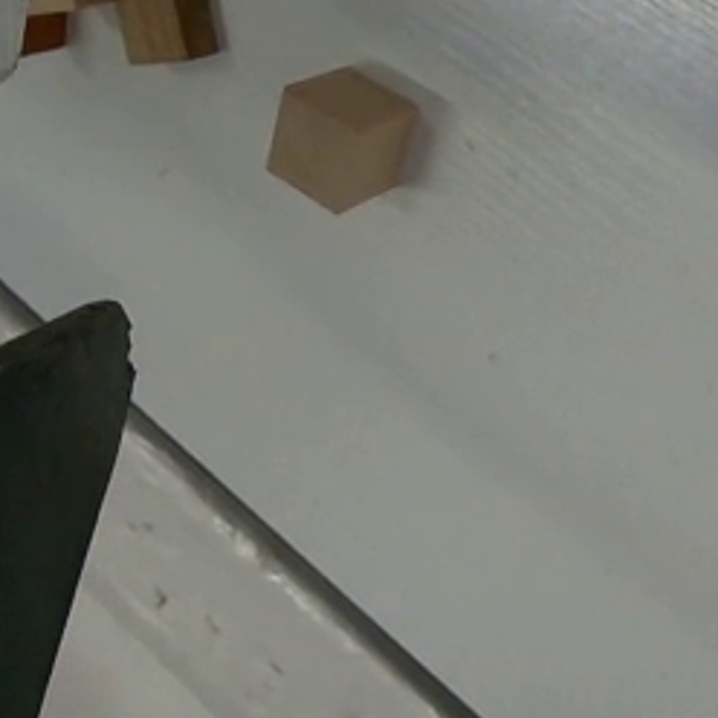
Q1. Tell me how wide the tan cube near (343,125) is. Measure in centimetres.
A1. 4.2 cm

